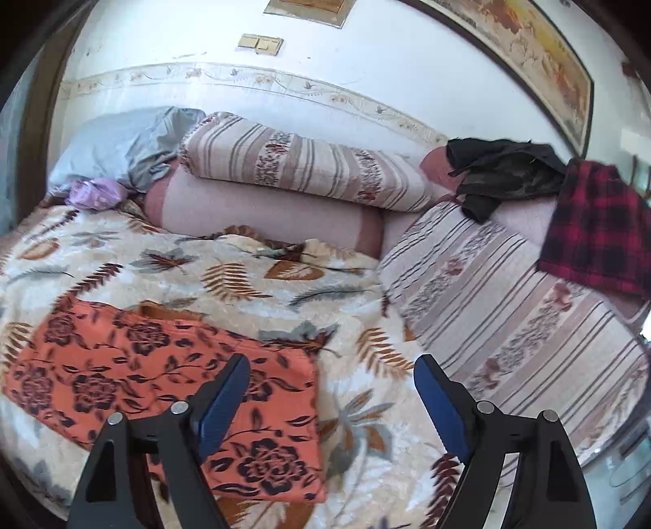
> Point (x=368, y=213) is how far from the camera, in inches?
I'd estimate 33.0 inches.
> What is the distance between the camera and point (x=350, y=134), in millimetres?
886 millimetres or so.
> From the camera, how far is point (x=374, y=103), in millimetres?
I'd estimate 823 millimetres.
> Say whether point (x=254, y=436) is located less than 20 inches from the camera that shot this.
yes
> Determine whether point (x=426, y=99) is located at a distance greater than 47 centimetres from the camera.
yes
